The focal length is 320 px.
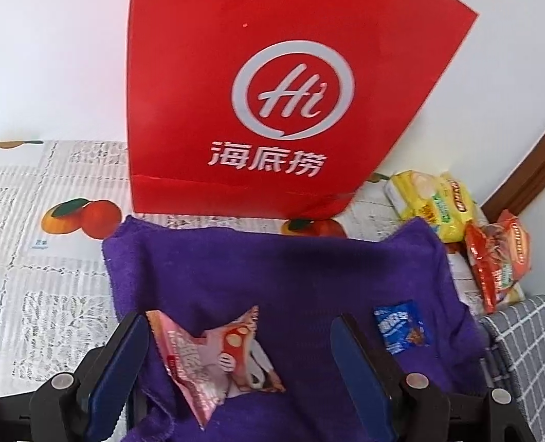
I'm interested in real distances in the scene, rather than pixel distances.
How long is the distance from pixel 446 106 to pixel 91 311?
48.3cm

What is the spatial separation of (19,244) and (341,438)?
324mm

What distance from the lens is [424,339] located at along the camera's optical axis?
0.28 meters

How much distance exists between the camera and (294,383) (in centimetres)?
22.2

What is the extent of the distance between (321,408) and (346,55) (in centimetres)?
25.6

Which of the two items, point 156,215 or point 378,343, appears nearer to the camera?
point 378,343

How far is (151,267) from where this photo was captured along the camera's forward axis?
231 millimetres

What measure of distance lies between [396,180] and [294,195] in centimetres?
18.5

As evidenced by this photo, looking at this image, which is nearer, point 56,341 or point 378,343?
point 56,341

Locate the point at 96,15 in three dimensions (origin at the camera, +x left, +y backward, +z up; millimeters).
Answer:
(158, -217, 198)

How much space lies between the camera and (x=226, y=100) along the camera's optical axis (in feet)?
0.66

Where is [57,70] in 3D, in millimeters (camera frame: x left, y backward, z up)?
(218, -247, 163)

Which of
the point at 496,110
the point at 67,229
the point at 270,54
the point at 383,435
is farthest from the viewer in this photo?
the point at 496,110

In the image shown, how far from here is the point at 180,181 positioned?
26.1 cm

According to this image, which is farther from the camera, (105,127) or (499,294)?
(499,294)

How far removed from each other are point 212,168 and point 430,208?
0.27 metres

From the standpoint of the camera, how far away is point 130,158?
233 mm

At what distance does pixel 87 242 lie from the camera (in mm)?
247

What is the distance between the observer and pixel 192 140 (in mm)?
226

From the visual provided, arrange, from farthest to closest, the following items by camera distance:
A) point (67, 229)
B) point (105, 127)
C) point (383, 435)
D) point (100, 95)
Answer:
point (105, 127) > point (100, 95) > point (67, 229) > point (383, 435)

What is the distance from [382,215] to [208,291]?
260 millimetres

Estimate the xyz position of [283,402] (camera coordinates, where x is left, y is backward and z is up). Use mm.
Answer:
(-11, -210, -136)

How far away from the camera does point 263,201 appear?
29.9cm
